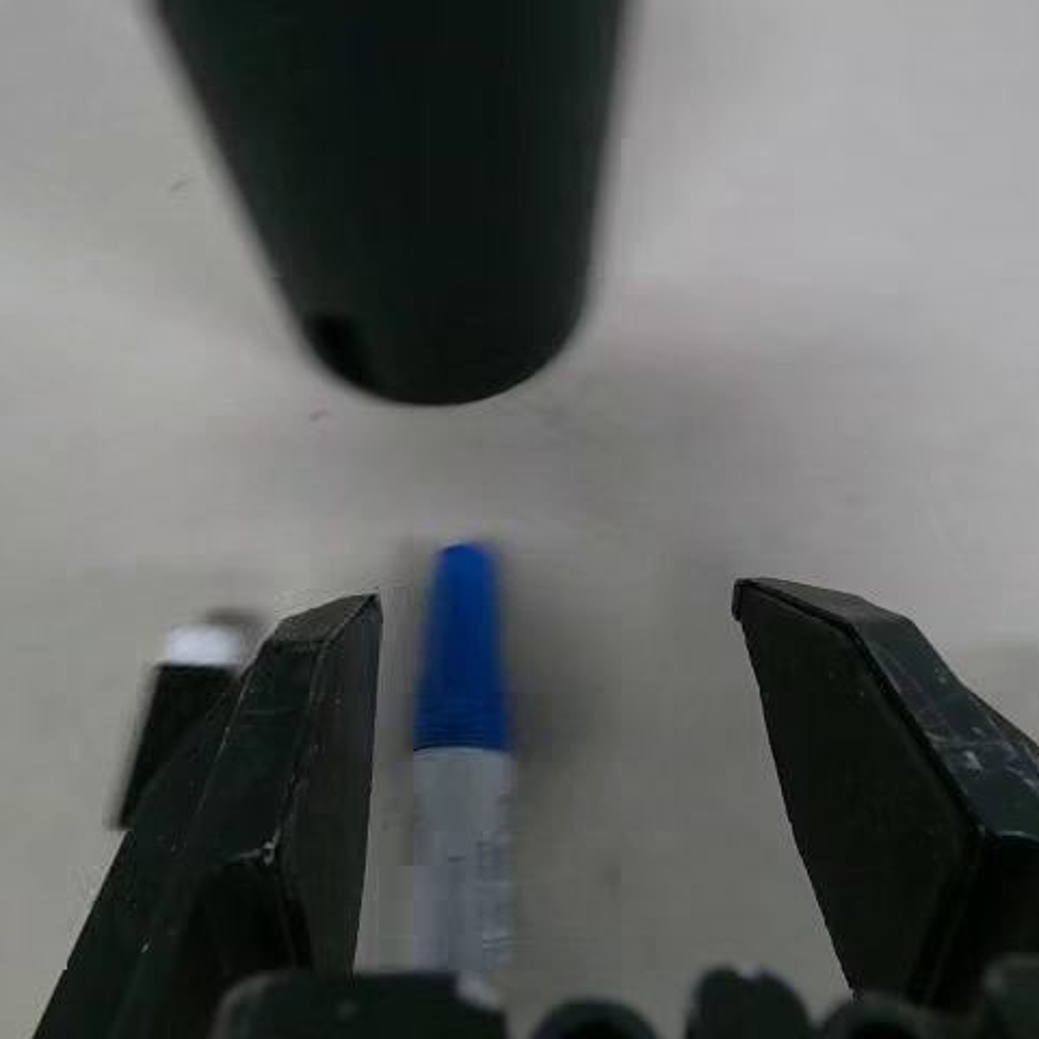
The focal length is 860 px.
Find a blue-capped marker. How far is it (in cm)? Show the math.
Pixel: (466, 769)
Endpoints: (414, 761), (511, 761)
Size in the image = 511 - 414 = 97 px
Actual size ≈ 1.4 cm
Distance from the camera = focal length · actual size / size in the image = 860 · 1.4 / 97 = 12.4 cm
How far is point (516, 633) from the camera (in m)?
0.14
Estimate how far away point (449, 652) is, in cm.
13.2
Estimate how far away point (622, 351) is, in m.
0.16
